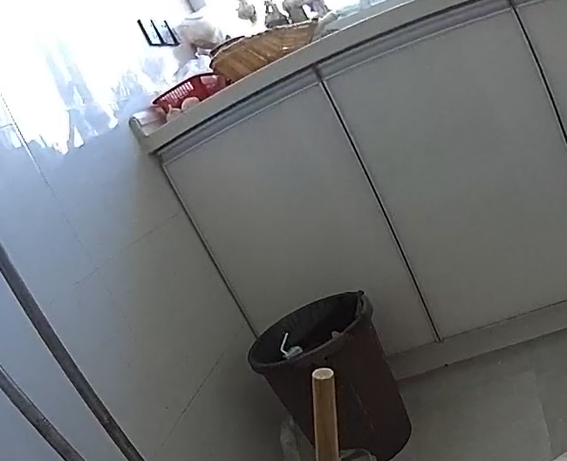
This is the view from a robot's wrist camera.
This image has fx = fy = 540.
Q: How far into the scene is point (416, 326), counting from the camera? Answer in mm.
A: 1167 millimeters
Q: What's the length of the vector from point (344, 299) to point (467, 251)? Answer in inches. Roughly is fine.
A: 11 inches
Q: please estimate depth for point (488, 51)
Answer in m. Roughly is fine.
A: 0.95 meters
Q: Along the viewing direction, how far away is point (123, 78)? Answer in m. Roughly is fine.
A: 1.22 meters
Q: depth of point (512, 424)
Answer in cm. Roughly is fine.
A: 90 centimeters
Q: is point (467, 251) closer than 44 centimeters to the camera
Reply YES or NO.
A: NO
